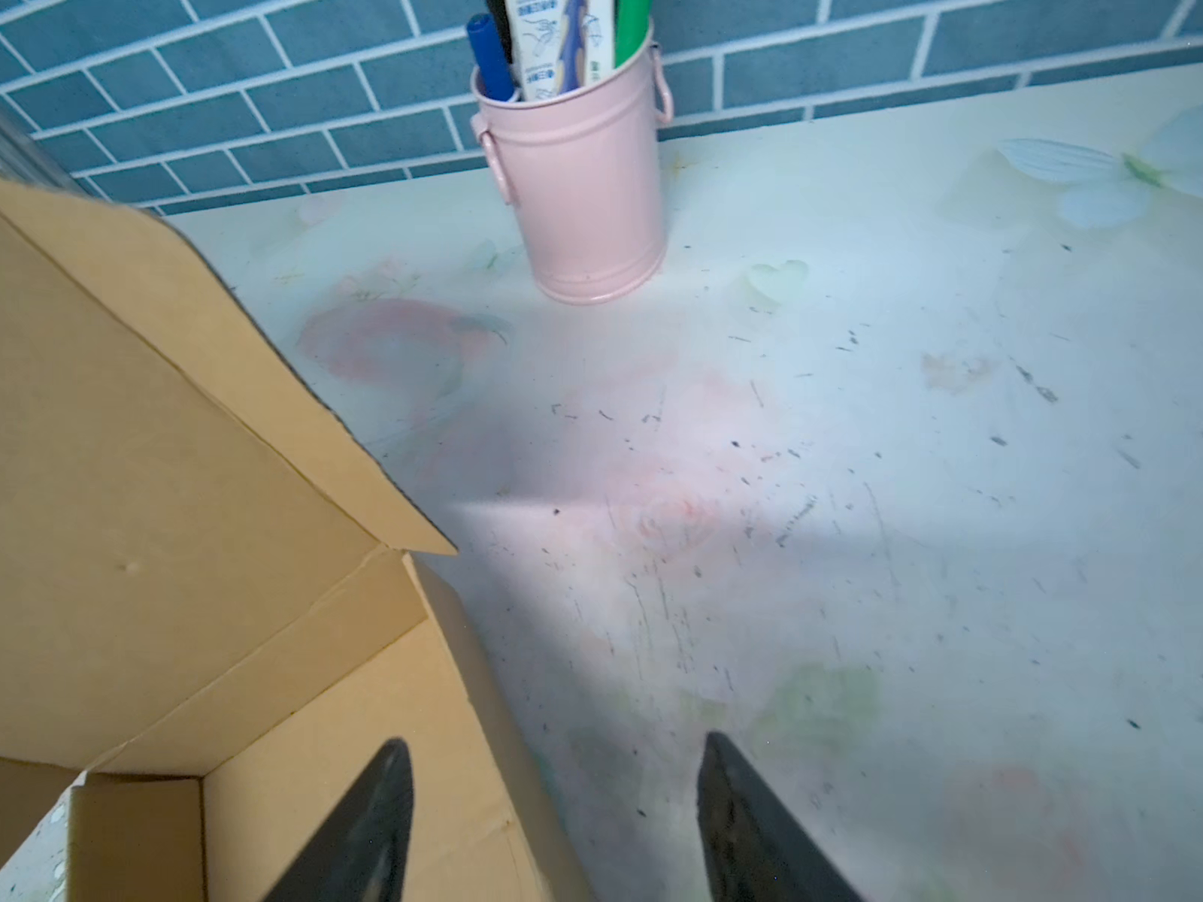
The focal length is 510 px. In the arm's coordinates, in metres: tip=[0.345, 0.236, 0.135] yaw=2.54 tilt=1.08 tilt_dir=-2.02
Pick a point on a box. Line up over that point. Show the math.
Box: at (121, 587)
Where the gripper would land: (635, 801)
Offset right in the image ≈ -0.132 m
Offset up in the image ≈ 0.049 m
Image right, in the arm's axes = (cos(yaw), sin(yaw)) = (cos(2.54), sin(2.54)) = (-0.824, 0.566)
Image up, in the arm's axes = (-sin(yaw), cos(yaw)) = (-0.566, -0.824)
Move = offset right × image right + offset up × image up = -0.132 × (-0.824, 0.566) + 0.049 × (-0.566, -0.824) = (0.081, -0.115) m
Target = tip + move = (0.345, 0.236) + (0.081, -0.115) = (0.426, 0.121) m
Distance to move = √(0.081² + (-0.115)²) = 0.141 m
Lined up already (within 0.02 m)? 0.141 ≥ 0.02, so no
